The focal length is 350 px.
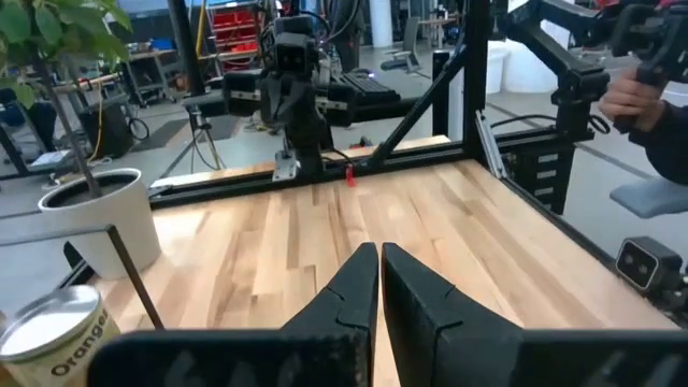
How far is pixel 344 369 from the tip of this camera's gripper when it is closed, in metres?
0.075

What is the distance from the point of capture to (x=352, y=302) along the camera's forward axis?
0.220ft

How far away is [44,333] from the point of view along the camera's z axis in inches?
9.74

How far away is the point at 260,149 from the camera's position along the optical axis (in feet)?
12.910

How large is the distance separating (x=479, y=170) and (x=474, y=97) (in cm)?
15.6

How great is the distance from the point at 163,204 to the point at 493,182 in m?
0.693

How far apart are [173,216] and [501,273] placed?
2.038ft

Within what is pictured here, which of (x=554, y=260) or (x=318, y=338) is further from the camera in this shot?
(x=554, y=260)

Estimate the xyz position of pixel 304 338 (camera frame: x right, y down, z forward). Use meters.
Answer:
(-0.004, 0.014, 0.035)

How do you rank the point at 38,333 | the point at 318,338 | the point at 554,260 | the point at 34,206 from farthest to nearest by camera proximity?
the point at 34,206 → the point at 554,260 → the point at 38,333 → the point at 318,338

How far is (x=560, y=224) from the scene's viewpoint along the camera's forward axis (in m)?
0.525

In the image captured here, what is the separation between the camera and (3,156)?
4438 millimetres

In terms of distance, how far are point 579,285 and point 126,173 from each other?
0.677 metres

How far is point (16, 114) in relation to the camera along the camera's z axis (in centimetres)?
439.9

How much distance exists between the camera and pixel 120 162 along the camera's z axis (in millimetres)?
4241

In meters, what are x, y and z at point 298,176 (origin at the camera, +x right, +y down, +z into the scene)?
(-0.107, -0.044, 0.767)

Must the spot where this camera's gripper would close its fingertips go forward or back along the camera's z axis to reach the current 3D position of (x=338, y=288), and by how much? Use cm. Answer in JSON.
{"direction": "back", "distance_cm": 3.6}

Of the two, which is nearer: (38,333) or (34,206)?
(38,333)

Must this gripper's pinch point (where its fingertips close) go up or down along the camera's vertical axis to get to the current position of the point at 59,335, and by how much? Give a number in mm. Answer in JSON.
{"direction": "down", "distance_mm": 79}

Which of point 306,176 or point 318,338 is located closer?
point 318,338

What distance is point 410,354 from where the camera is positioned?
73 millimetres

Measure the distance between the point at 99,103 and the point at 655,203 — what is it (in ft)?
18.402

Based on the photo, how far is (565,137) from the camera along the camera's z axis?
0.795 meters

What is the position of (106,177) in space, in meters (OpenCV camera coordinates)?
(-0.395, -0.031, 0.567)

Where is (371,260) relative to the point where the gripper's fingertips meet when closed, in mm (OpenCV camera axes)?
(-4, -3, -21)

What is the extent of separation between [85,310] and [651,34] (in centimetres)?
73.6

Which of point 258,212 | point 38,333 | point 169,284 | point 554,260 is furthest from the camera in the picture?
point 258,212
